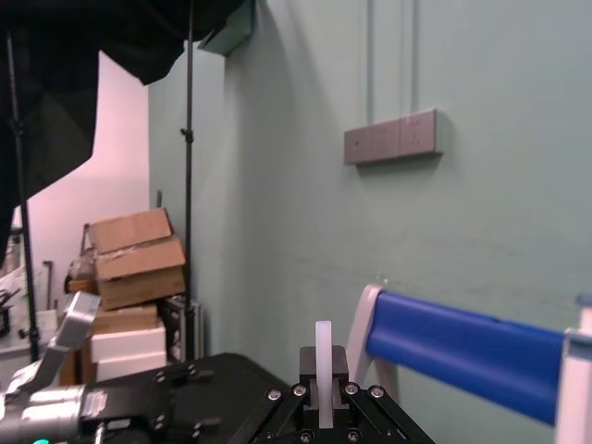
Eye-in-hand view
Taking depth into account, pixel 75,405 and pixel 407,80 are 0.836 metres apart.
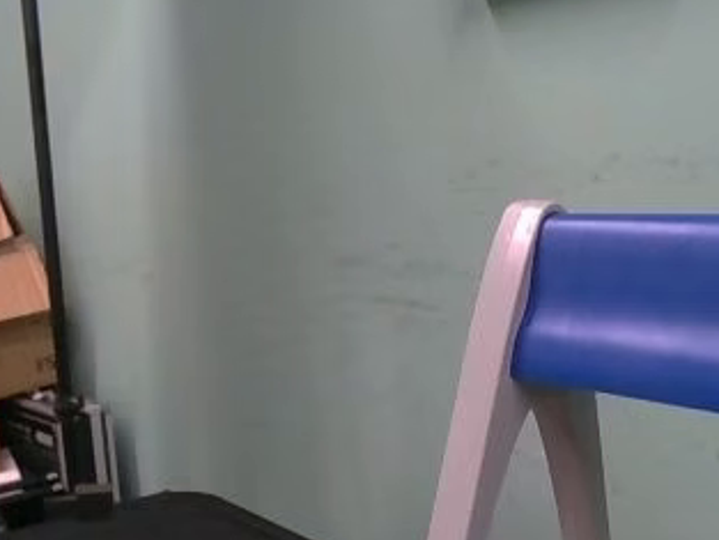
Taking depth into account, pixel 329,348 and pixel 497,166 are 0.371 metres apart.
